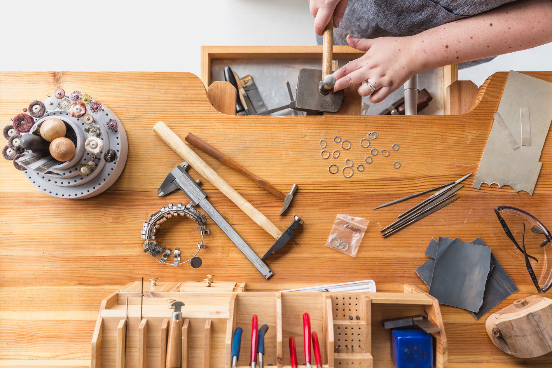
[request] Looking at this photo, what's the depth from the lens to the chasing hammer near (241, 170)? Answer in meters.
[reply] about 0.599m
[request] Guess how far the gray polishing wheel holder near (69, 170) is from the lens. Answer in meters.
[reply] about 0.539m
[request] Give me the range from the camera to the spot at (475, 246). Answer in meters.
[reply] about 0.591m
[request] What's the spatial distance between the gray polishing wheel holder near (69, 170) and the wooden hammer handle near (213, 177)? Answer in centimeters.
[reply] about 20.0cm
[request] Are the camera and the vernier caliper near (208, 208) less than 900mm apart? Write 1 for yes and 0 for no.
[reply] 1
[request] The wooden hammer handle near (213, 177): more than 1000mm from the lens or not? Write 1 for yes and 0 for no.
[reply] 0
